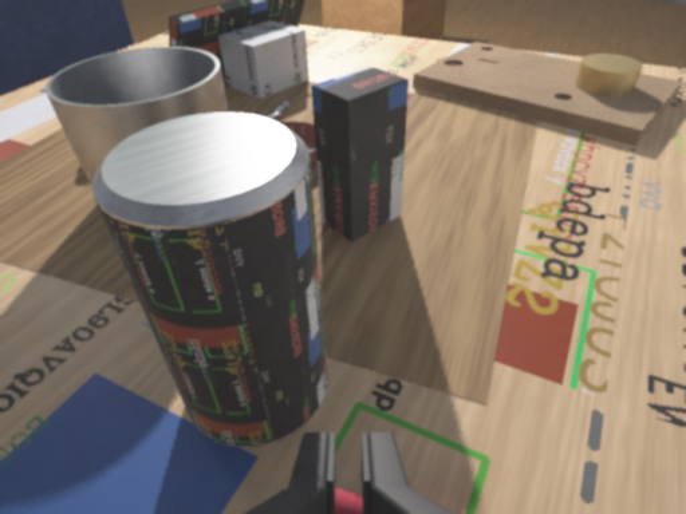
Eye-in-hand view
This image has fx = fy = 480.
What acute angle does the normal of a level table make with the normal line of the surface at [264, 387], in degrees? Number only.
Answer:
90
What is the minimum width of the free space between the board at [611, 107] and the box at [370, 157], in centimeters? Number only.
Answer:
19.2
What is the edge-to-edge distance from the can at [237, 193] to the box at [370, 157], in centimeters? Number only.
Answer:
8.2
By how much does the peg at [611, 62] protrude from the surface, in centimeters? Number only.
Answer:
2.2
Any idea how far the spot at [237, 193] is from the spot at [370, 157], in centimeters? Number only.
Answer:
16.0
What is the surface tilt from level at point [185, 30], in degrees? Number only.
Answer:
65
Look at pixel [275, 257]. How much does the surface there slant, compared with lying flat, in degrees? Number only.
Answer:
90
